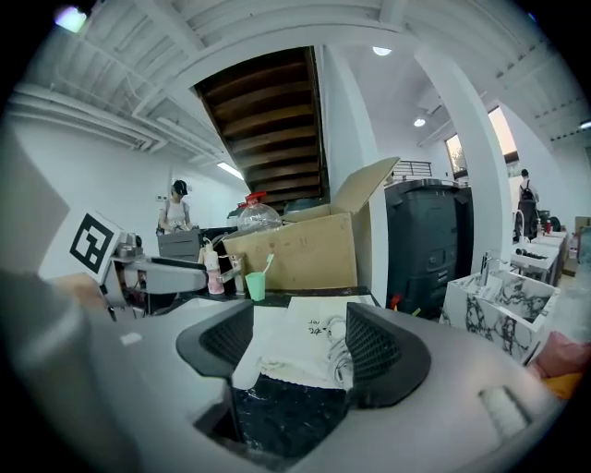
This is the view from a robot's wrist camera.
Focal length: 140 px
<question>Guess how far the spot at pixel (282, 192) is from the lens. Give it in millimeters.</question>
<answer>Looks like 2533 millimeters.</answer>
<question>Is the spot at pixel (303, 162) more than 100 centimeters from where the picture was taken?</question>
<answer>Yes</answer>
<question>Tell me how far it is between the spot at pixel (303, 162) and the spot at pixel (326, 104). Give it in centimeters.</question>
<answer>Somewhere around 86.7 centimeters.</answer>
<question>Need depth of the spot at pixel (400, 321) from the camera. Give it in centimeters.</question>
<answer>About 6.3 centimeters.</answer>
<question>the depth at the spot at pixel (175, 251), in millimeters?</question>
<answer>788 millimeters or so.</answer>
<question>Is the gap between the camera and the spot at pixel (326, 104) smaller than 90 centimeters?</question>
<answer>No</answer>
